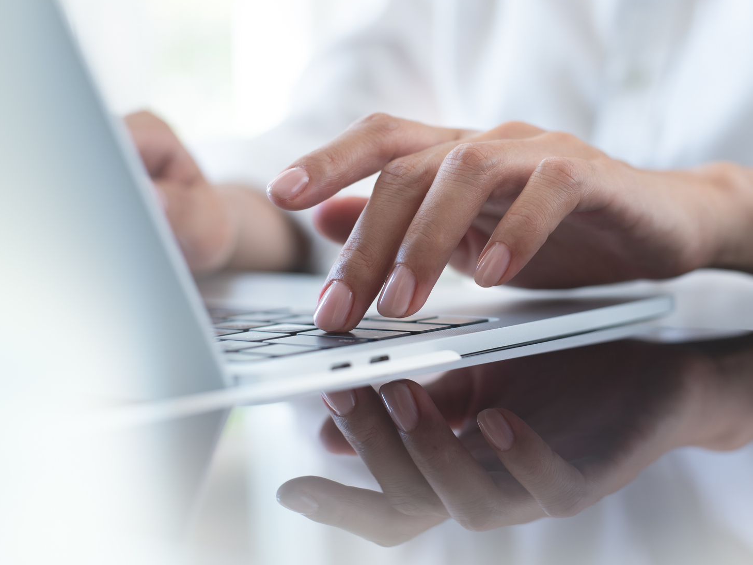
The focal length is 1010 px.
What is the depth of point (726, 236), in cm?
47.8
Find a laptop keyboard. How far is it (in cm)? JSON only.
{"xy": [310, 337], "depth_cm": 33.5}
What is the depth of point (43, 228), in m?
0.236
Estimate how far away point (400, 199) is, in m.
0.379
